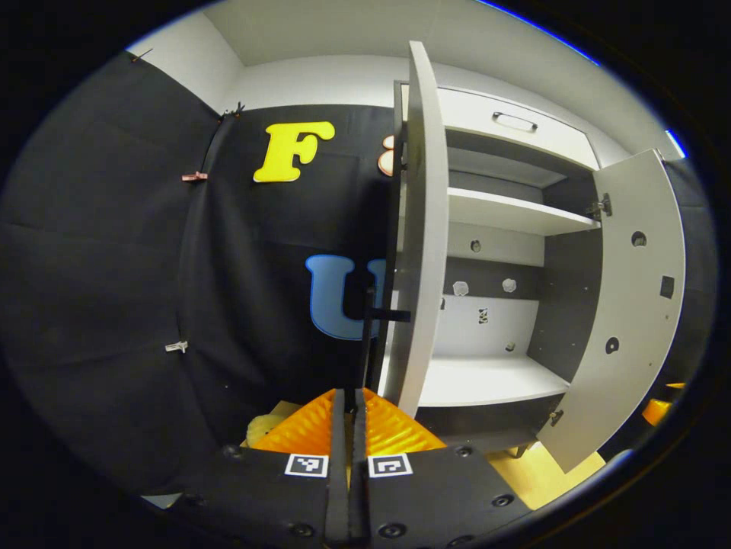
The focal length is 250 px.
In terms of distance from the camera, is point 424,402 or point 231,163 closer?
point 424,402

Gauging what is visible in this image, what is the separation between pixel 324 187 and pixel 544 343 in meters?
0.921

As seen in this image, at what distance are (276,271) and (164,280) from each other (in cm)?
40.7

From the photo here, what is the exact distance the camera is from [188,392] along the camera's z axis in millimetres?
675

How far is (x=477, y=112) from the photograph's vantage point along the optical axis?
364mm

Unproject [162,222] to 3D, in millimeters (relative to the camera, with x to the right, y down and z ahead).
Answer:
(-658, -200, 575)

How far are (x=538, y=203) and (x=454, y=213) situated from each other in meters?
0.381

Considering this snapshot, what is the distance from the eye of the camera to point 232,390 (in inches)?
31.77

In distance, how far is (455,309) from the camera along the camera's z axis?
2.279ft

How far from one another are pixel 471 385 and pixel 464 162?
65.3 cm

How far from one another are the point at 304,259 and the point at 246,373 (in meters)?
0.563

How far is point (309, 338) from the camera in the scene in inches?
31.52

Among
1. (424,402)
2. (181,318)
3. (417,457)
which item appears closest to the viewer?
(417,457)

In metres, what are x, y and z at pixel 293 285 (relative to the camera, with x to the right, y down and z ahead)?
(-0.239, 0.042, 0.784)

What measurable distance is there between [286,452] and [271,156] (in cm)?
95.0

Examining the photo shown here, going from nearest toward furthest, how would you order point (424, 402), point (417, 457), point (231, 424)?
point (417, 457) → point (424, 402) → point (231, 424)

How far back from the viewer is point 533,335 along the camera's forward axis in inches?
26.10

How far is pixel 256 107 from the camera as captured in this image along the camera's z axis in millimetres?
773

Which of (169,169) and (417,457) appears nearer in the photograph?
(417,457)

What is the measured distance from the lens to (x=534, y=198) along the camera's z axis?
0.621 m

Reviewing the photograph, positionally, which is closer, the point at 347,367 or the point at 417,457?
the point at 417,457

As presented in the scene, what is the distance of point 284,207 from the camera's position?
30.05 inches

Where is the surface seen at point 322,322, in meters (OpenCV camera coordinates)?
(-0.143, 0.185, 0.793)
